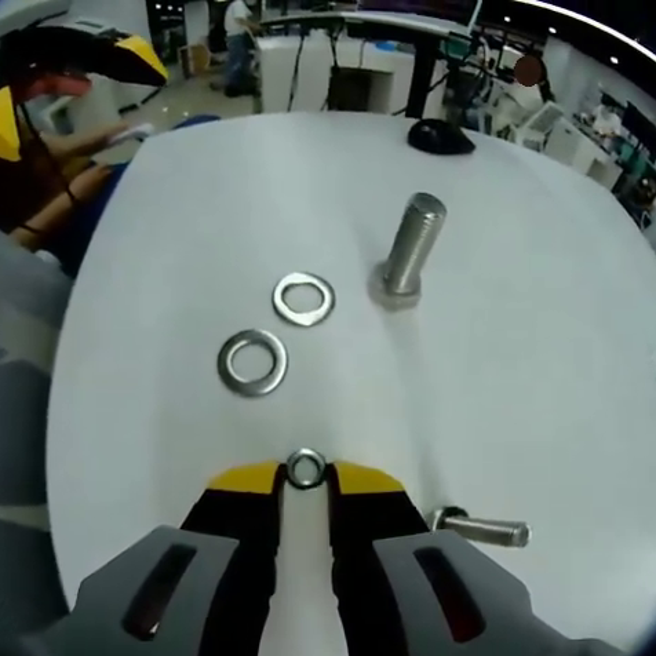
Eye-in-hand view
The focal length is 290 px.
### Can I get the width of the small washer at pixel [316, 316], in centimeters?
Close to 3.6cm.

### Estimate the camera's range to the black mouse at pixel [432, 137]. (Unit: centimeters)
Roughly 25.4cm from the viewpoint.

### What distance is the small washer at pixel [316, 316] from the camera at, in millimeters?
Roughly 161mm from the viewpoint.

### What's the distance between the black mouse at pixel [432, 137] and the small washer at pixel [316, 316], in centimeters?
They're about 28.1cm apart.

